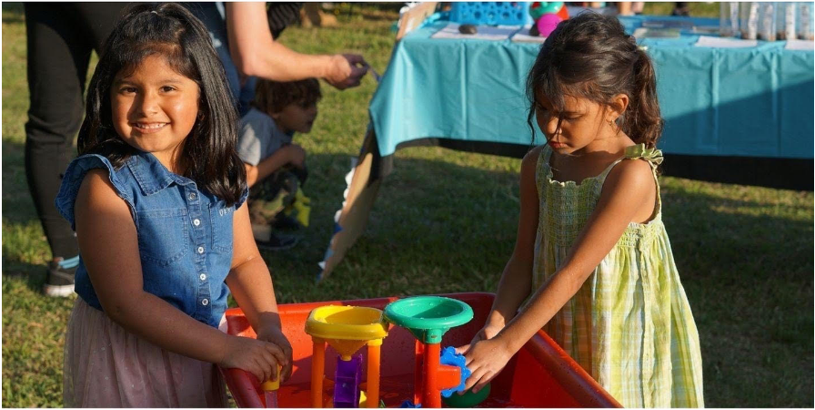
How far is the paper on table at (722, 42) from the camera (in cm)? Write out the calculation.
Endpoints: (696, 41), (757, 45)
Real size ~ 20.7 cm
Size in pixels = sqrt((757 - 696)**2 + (45 - 41)**2) = 61 px
Focal length ~ 950 px
Depth = focal length * real size / size in pixels = 950 * 20.7 / 61 = 322.4 cm
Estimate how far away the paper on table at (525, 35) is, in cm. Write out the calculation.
Endpoints: (510, 37), (545, 38)
Real size ~ 12.3 cm
Size in pixels = sqrt((545 - 510)**2 + (38 - 37)**2) = 35 px
Depth = focal length * real size / size in pixels = 950 * 12.3 / 35 = 333.9 cm
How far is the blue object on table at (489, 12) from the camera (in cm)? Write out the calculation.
Endpoints: (449, 14), (529, 14)
Real size ~ 31.1 cm
Size in pixels = 529 - 449 = 80 px
Depth = focal length * real size / size in pixels = 950 * 31.1 / 80 = 369.3 cm
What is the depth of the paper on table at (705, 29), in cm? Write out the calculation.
Endpoints: (691, 30), (719, 30)
Real size ~ 10.5 cm
Size in pixels = 719 - 691 = 28 px
Depth = focal length * real size / size in pixels = 950 * 10.5 / 28 = 356.2 cm
